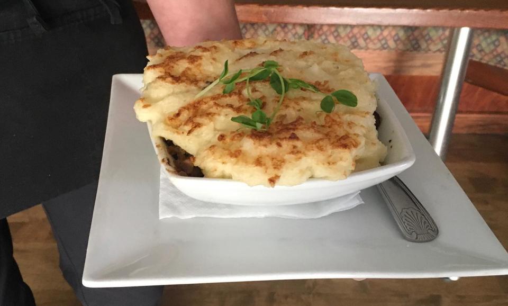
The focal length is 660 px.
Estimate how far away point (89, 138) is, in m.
0.56
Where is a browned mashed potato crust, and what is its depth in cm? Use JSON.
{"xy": [291, 127], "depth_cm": 38.2}
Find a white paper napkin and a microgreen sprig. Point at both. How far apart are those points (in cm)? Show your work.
White paper napkin: pixel (208, 209), depth ≈ 40.6 cm
Microgreen sprig: pixel (278, 87), depth ≈ 40.6 cm
Difference across the image ≈ 8.6 cm
Depth difference = 40.6 − 40.6 = 0.0 cm
Straight-line distance = √(difference across the image² + depth difference²) = √(8.6² + 0.0²) = 8.6 cm
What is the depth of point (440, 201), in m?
0.42
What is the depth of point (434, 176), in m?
0.44
